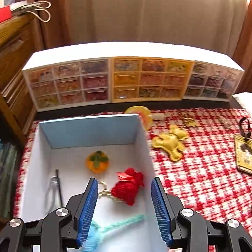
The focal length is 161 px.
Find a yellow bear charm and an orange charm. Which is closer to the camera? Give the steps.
Yellow bear charm: pixel (172, 141), depth ≈ 27.8 cm
Orange charm: pixel (97, 162), depth ≈ 24.1 cm
Depths: 24.1 < 27.8
Answer: orange charm
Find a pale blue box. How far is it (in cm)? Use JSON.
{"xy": [87, 130], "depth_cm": 24.9}
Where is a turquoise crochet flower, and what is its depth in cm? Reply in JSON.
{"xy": [106, 230], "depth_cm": 18.3}
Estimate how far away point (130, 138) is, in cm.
27.3
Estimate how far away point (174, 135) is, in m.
0.286
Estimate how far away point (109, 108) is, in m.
0.349
